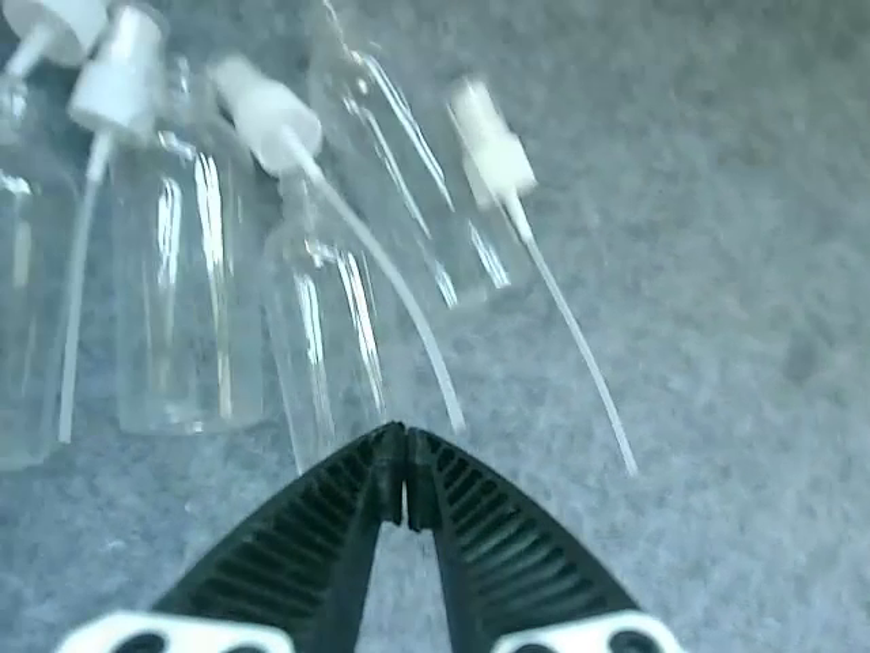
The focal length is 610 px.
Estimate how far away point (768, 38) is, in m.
0.259
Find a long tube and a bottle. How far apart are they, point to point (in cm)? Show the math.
Long tube: pixel (309, 166), depth ≈ 21.4 cm
Bottle: pixel (188, 340), depth ≈ 21.2 cm
Offset in the image plane ≈ 7.3 cm
Depth offset = 21.4 - 21.2 = 0.2 cm
Straight-line distance = √(offset in the image plane² + depth offset²) = √(7.3² + 0.2²) = 7.3 cm
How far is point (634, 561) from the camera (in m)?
0.241
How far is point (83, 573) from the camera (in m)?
0.203
